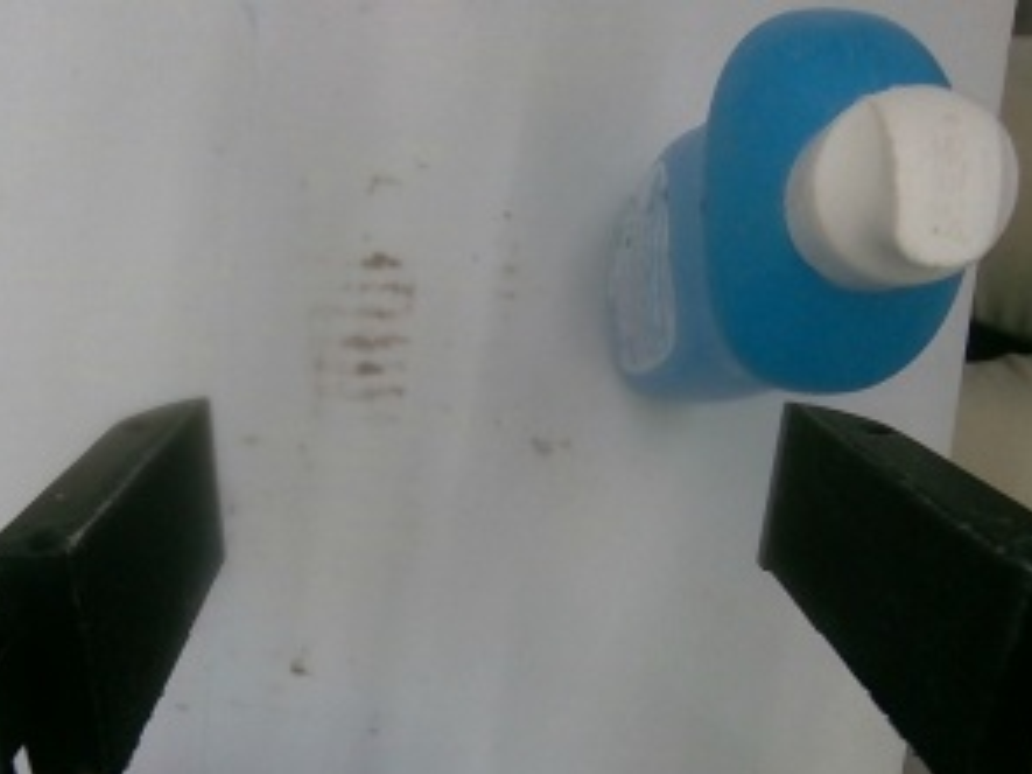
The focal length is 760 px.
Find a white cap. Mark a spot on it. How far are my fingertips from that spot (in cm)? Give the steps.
Where the fingertips would meet: at (481, 471), depth ~ 11.4 cm
White cap: at (904, 187), depth ~ 11.6 cm
Ahead = object depth - fingertip depth = 11.6 - 11.4 = 0.2 cm
Right of the fingertips ~ 6.6 cm
Down from the fingertips ~ -4.3 cm
Distance = sqrt(ahead**2 + right**2 + down**2) = sqrt(0.2**2 + 6.6**2 + (-4.3)**2) = 7.9 cm
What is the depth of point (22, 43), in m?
0.33
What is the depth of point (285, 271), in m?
0.33
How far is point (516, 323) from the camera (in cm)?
31.6
